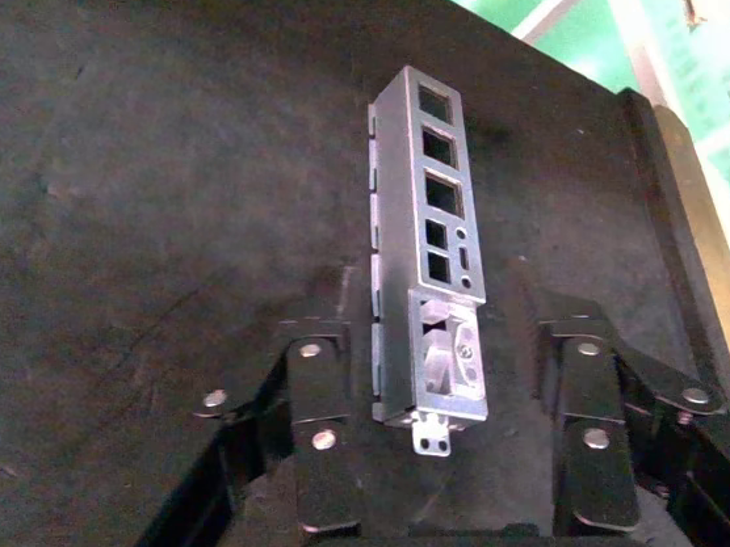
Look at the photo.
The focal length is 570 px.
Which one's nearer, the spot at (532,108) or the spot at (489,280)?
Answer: Between the spot at (532,108) and the spot at (489,280), the lens is nearest to the spot at (489,280).
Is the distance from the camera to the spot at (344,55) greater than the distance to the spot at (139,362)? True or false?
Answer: True.
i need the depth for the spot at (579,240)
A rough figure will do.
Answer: From the viewpoint of this photo, the spot at (579,240) is 271mm away.
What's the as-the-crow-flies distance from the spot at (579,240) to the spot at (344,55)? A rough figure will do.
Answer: Going straight from the spot at (579,240) to the spot at (344,55) covers 141mm.
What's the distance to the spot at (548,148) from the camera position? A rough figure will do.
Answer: The spot at (548,148) lies at roughly 285mm from the camera.
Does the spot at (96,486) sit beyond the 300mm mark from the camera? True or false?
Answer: False.
